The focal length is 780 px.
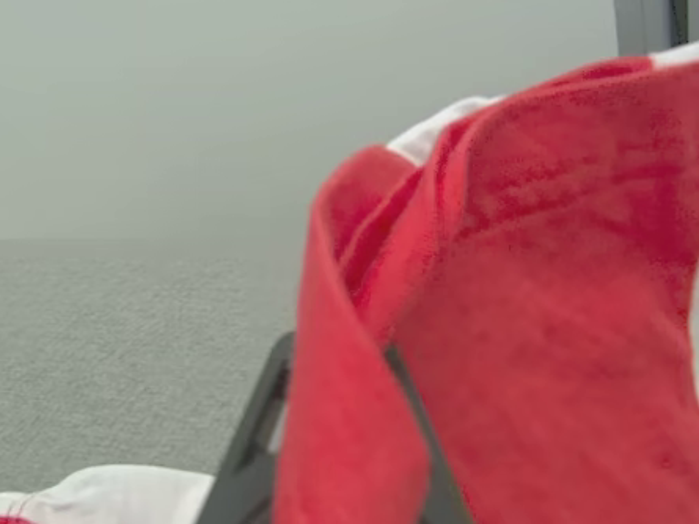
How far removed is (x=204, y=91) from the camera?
752 mm

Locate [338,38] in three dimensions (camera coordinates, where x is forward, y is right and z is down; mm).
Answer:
(657, -9, -187)

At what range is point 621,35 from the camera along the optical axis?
56.3 cm

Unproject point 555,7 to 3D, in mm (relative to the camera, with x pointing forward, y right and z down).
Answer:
(570, 149, -184)

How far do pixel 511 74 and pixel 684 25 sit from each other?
0.413ft

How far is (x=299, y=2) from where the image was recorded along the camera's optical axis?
2.144 feet

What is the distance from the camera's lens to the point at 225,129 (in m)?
0.767

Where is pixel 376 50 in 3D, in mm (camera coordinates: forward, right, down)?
(648, 22, -174)

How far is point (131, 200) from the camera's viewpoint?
35.16 inches

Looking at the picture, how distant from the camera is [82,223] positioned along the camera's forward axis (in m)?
0.954

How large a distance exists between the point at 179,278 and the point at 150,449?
14.3cm

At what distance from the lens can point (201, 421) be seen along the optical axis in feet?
0.964

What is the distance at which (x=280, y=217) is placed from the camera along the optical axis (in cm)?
80.4

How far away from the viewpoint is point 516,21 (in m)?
0.586

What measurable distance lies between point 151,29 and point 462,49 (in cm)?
30.3
